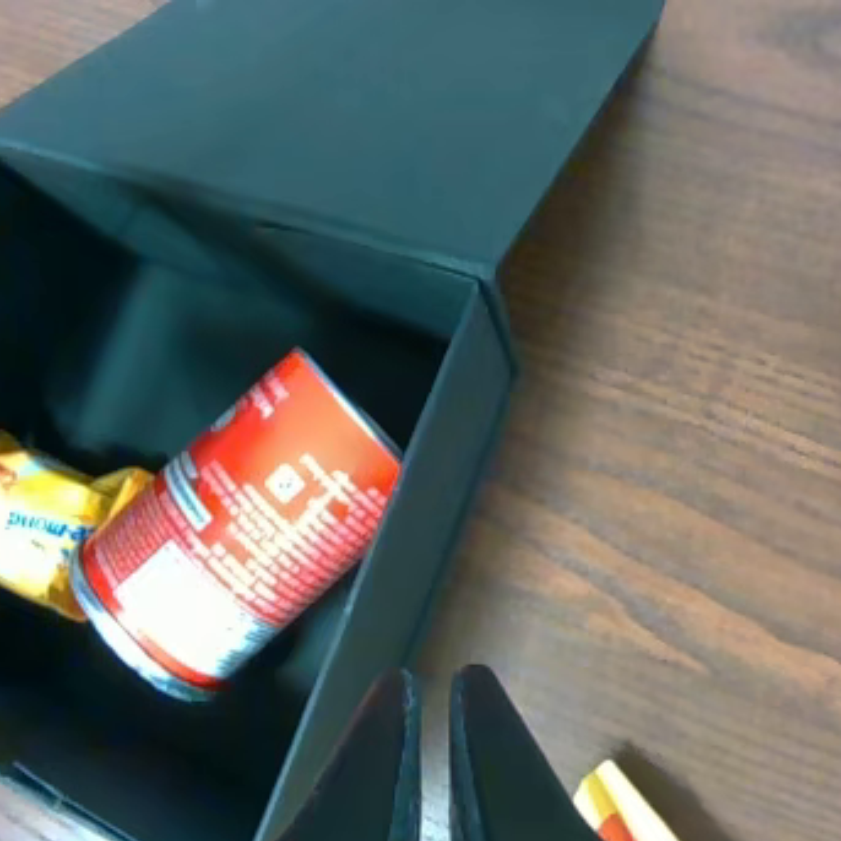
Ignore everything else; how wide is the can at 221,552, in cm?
~6.2 cm
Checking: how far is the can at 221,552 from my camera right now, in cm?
~23.6 cm
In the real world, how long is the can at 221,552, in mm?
~102 mm
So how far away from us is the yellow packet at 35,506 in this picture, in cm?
~29.9 cm
